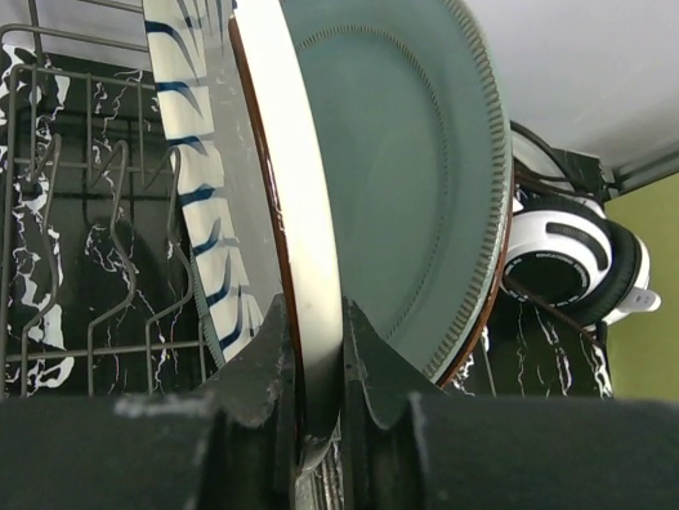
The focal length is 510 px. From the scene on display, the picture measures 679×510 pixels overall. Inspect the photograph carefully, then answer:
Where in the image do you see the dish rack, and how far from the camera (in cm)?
(32, 187), 29.4 cm

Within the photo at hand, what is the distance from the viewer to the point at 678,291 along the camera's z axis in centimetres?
46.4

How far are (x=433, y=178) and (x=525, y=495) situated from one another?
177 millimetres

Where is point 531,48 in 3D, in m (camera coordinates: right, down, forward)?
(0.148, -0.160, 0.387)

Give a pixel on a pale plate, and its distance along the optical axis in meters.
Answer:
[298,187], 0.099 meters

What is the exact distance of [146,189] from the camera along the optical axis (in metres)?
0.33

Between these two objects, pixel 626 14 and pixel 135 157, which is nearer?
pixel 135 157

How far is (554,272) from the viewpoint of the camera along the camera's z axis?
0.40 meters

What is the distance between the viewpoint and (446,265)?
19.0 cm

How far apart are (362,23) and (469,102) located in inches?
3.03

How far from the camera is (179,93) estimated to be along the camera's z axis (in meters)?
0.23

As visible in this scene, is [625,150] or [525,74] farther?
[625,150]

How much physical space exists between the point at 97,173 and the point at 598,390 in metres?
0.47

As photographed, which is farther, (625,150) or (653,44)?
(625,150)

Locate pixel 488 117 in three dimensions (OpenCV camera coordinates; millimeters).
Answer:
(53, -49, 179)

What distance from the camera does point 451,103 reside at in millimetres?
194

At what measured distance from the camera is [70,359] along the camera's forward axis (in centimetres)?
28.0

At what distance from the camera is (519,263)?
1.334 ft

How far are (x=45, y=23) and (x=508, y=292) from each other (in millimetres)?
393

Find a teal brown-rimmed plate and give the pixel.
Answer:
(406,162)
